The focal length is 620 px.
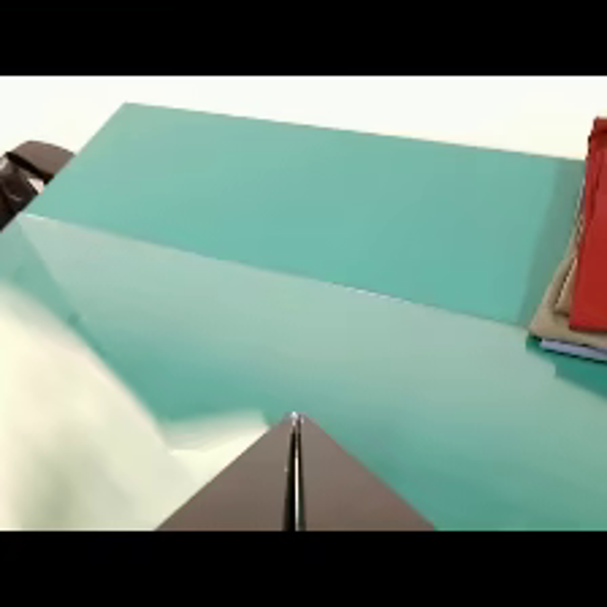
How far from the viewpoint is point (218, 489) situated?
0.396ft

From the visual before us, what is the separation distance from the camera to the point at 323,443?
14.6cm

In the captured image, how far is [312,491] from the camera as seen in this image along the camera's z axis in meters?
0.125

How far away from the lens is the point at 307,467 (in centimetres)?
13.5

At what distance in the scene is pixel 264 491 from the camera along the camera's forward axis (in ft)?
0.394

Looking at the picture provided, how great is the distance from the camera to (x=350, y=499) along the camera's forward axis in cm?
11.5

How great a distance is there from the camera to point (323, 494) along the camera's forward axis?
0.119 m

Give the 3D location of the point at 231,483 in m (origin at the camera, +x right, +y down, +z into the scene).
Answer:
(-0.006, 0.029, 0.123)

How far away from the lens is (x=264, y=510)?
0.114m

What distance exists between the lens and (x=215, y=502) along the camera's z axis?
0.115 metres
